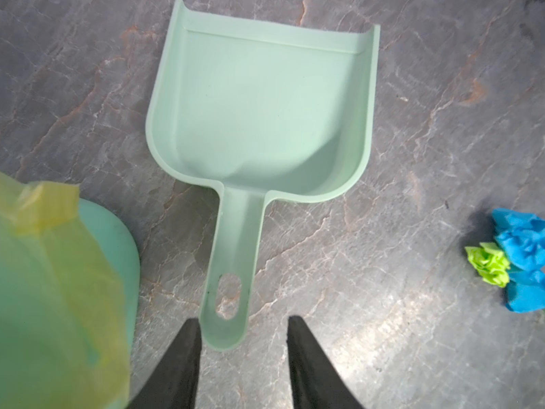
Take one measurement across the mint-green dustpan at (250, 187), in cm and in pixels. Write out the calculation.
Real size ≈ 20.4 cm
Edges: (230, 347), (272, 22)
Size in pixels = sqrt((272 - 230)^2 + (347 - 22)^2) = 328 px
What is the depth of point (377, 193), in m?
0.163
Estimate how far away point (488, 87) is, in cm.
16.2
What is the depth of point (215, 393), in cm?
16.4
